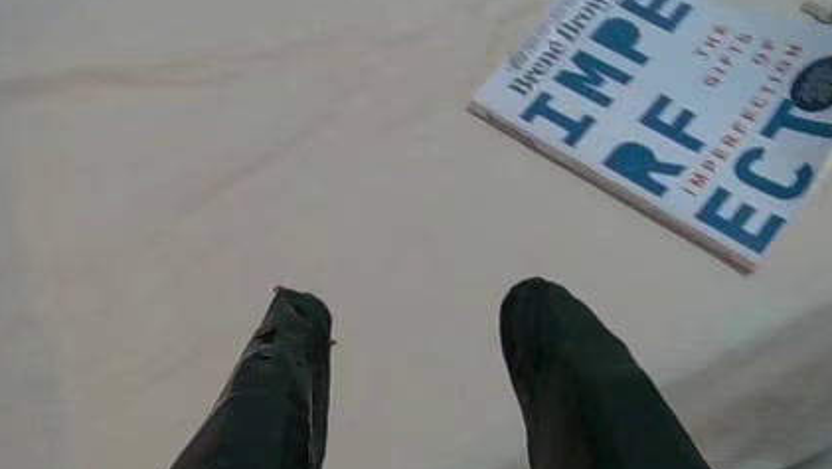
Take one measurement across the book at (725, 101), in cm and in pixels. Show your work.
Real size: about 18.7 cm
Edges: (558, 3), (828, 162)
Size in the image = sqrt((828 - 558)^2 + (162 - 3)^2) = 313 px
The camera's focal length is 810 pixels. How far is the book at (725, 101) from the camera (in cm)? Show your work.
Distance = focal length * real size / size in the image = 810 * 18.7 / 313 = 48.4 cm
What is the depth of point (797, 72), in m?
0.462
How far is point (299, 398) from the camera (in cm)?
8.0
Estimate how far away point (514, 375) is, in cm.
10.2
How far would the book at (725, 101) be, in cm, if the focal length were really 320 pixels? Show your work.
Distance = focal length * real size / size in the image = 320 * 18.7 / 313 = 19.1 cm
